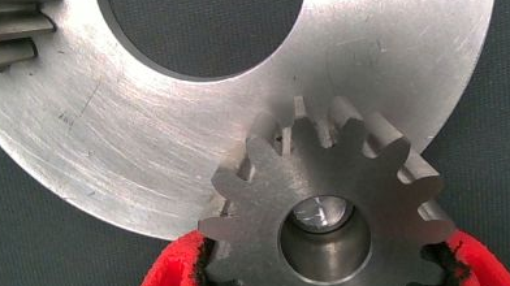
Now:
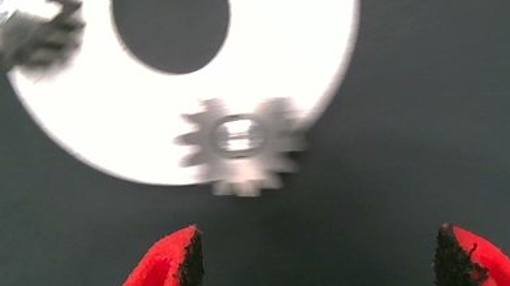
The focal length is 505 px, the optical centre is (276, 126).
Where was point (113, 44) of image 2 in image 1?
[104, 34]
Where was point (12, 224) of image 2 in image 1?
out of view
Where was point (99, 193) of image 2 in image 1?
[100, 248]
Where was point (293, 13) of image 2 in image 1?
out of view
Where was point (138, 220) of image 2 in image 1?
hidden
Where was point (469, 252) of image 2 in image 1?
on the gripper
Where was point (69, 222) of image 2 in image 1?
out of view
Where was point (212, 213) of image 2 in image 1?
hidden
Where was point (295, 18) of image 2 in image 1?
out of view
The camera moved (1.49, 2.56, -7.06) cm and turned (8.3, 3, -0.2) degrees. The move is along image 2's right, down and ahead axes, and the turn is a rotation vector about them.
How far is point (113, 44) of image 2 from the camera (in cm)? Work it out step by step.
Match in image 1: (104, 34)
Lens distortion: small
Corrected for the turn = (104, 34) rotated by (-8.3, -3, 0.2) degrees = (77, 106)
Disparity in y = 106 - 44 = 62 px
Pixels from centre = 106 - 126 = -20 px
Depth = (focal length × move down - pixels from centre × move ahead) / disparity = (505 × 2.56 - (-20) × (-7.06)) / 62 = (1292.8 - 141.2) / 62 = 1151.6 / 62 = 18.6 cm
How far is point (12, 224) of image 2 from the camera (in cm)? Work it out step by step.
Match in image 1: out of view, so can't triangulate
Estimated depth ≈ 19.9 cm
